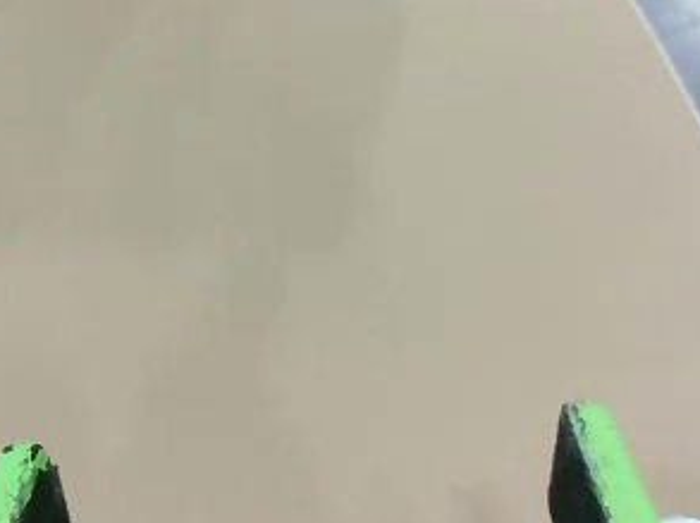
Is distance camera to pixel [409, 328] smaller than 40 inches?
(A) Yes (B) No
(A) Yes
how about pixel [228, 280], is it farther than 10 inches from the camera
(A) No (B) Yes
(B) Yes
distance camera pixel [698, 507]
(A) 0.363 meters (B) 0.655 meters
(A) 0.363 meters
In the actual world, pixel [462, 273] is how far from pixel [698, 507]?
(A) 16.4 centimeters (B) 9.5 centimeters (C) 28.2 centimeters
(A) 16.4 centimeters
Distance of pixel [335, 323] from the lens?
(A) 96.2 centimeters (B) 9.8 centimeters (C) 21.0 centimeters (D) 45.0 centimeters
(D) 45.0 centimeters
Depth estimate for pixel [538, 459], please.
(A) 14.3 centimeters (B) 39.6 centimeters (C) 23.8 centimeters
(B) 39.6 centimeters
